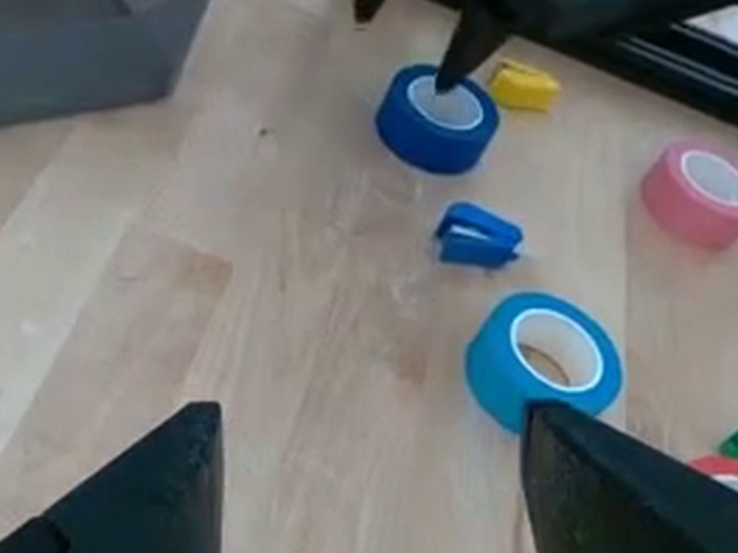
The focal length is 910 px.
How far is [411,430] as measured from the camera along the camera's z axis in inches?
14.54

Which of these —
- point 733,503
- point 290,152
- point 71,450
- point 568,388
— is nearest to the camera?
point 733,503

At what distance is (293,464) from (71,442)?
82 millimetres

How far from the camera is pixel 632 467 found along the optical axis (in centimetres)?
8.8

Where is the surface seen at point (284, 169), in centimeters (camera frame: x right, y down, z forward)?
(-4.2, -5.2, 44.3)

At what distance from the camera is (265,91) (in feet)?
1.56

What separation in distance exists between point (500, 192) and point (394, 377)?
0.486 feet

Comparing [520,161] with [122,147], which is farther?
[520,161]

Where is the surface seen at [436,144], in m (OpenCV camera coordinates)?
(0.033, -0.067, 0.471)

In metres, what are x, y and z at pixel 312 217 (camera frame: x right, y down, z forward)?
(-0.027, -0.028, 0.430)

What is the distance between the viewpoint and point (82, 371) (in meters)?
0.33

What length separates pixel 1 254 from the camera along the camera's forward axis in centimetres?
35.5

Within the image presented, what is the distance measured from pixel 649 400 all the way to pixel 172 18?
10.96 inches

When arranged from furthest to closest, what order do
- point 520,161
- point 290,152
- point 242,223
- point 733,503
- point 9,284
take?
1. point 520,161
2. point 290,152
3. point 242,223
4. point 9,284
5. point 733,503

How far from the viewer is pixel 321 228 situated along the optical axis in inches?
16.78

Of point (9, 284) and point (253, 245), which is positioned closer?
point (9, 284)

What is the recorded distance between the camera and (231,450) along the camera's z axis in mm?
335

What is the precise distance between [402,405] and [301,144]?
15.4 centimetres

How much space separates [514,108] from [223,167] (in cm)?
19.8

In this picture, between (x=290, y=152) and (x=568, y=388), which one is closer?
(x=568, y=388)

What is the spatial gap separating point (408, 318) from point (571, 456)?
1.038ft

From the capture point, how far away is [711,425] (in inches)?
16.99

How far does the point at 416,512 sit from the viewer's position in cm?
34.6
